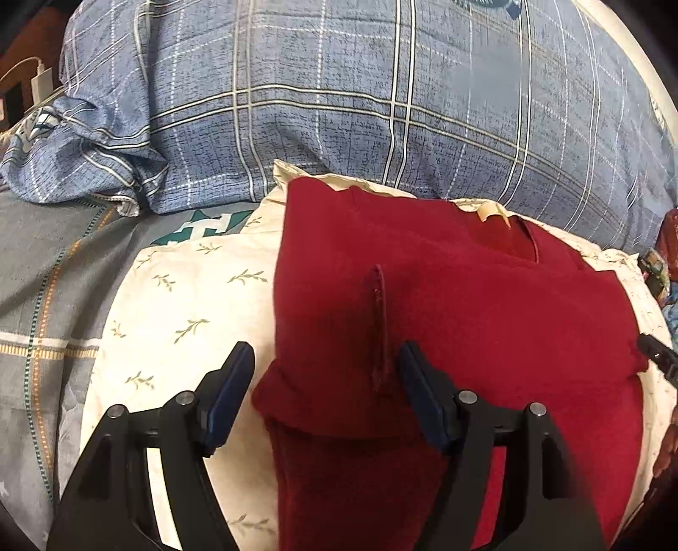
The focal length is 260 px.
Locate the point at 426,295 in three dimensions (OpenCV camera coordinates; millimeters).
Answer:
(54, 10, 134)

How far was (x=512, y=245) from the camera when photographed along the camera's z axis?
197mm

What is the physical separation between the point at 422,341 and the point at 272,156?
0.689 ft

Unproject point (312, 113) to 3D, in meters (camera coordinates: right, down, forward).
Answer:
(-0.012, -0.147, 0.201)

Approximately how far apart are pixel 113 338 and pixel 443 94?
351 millimetres

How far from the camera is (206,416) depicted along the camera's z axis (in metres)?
0.066

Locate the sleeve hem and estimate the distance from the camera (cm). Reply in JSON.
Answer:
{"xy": [377, 331], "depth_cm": 12.1}

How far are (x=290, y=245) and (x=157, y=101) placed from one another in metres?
0.226

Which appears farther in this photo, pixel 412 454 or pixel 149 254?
pixel 149 254

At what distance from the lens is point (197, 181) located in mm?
248

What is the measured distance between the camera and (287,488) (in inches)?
3.55

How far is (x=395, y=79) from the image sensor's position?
18.1cm

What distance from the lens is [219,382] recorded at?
0.267 feet

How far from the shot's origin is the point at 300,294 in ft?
0.441

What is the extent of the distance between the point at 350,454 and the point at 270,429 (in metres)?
0.040

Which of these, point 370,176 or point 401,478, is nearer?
point 401,478

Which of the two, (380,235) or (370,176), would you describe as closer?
(380,235)

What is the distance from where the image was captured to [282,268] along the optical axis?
147mm
